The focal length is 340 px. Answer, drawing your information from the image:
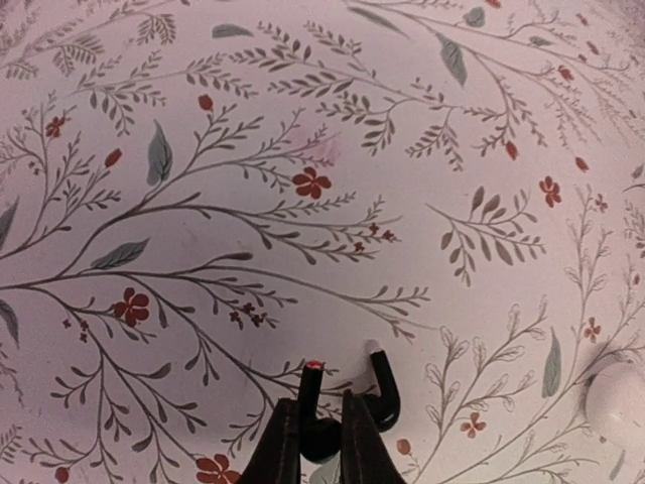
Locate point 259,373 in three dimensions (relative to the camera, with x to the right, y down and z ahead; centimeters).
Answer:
(-2.3, 5.2, 12.3)

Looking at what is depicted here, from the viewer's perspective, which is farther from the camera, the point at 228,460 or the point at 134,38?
the point at 134,38

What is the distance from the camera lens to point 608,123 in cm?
17.5

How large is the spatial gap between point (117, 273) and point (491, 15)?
26.9 centimetres

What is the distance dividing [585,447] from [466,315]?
0.386ft

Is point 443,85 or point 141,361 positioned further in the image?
point 443,85

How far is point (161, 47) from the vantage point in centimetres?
15.2

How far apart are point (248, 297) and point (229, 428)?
0.05 metres

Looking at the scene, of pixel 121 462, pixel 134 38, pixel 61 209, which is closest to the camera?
pixel 121 462

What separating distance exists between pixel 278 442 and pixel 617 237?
0.21m

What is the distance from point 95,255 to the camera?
12.6cm

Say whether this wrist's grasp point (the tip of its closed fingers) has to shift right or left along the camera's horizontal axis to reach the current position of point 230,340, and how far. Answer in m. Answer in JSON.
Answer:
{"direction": "left", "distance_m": 0.034}

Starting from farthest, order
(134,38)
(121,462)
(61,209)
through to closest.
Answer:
(134,38) > (61,209) > (121,462)

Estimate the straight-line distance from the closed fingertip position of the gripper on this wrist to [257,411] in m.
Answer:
0.04

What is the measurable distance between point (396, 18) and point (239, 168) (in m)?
0.13

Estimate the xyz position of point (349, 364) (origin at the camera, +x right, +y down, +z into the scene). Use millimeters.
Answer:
(12, 49, 127)

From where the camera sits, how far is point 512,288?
0.14 meters

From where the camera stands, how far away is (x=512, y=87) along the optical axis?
0.17 metres

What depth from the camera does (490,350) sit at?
0.437ft

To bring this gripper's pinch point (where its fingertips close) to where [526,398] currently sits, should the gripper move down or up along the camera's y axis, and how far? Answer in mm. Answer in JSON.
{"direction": "down", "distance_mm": 24}

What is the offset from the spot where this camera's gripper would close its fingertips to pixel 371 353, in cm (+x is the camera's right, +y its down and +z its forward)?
(2.0, -0.7, 3.2)

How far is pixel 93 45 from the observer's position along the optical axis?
5.91 inches

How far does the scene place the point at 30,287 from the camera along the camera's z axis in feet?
0.39

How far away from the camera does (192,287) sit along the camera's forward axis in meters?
0.13

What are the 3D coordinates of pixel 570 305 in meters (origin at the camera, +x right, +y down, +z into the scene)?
(0.129, 0.035, 0.142)

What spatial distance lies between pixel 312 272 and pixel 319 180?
0.126ft

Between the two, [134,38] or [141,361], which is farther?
[134,38]
